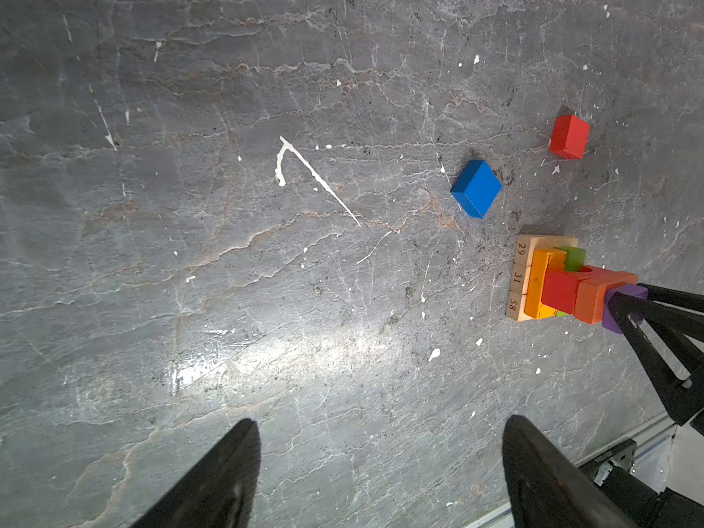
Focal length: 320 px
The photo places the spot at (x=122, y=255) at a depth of 0.168 m.
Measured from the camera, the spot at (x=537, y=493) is 0.067 m away.
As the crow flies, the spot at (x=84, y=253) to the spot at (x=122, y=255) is 0.014 m.
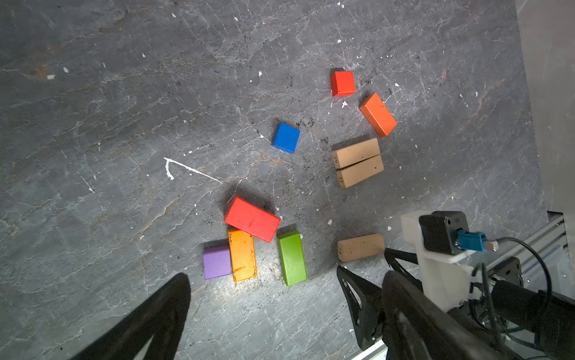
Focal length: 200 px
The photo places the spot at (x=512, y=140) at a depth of 0.442 m.
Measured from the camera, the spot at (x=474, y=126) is 0.403 m away.
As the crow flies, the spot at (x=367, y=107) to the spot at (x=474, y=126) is 0.273 m.
